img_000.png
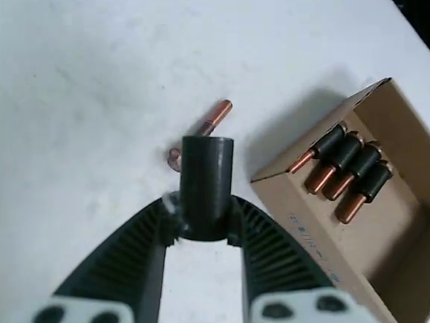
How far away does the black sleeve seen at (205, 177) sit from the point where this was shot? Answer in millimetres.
121 mm.
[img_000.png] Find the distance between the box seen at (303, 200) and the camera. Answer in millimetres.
217 mm.
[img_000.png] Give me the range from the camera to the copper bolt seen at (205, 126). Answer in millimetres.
254 mm.
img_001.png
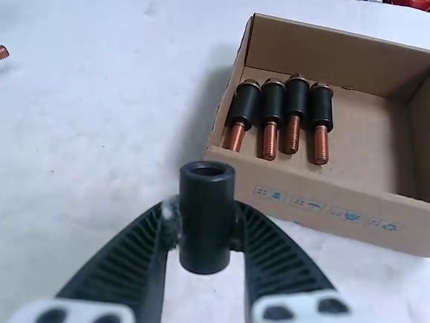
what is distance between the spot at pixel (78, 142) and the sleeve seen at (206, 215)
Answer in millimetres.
155 mm.
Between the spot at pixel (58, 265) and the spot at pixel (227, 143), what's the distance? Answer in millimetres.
125 mm.
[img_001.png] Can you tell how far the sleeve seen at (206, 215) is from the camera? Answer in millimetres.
118 mm.
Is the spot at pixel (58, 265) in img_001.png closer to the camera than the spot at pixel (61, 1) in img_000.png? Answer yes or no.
Yes.
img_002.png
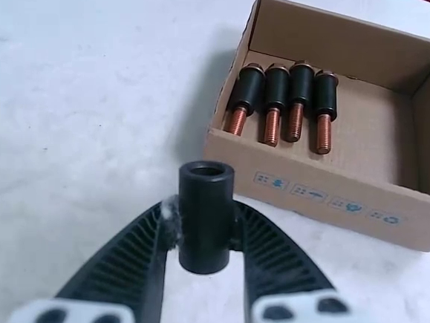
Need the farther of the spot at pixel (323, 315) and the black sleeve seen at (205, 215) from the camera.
The black sleeve seen at (205, 215).
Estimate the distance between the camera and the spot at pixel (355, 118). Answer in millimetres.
243 mm.
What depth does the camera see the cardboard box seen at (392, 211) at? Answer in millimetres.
173 mm.
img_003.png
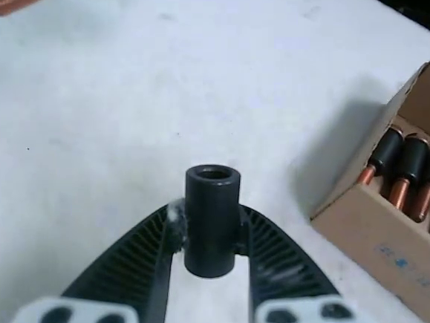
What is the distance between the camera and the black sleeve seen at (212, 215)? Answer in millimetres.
116 mm.
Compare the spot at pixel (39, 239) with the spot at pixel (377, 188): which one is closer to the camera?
The spot at pixel (39, 239).
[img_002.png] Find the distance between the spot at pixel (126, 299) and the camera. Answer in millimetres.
84 mm.
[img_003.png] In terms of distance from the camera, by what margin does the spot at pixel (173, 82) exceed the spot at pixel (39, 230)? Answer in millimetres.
67 mm.
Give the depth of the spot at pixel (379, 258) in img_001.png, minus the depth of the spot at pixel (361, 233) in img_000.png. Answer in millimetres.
-83 mm.
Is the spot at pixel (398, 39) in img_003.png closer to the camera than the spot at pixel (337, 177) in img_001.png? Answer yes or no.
No.
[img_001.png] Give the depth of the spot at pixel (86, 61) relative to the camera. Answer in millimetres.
284 mm.
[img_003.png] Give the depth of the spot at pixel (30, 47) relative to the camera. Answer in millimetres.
233 mm.
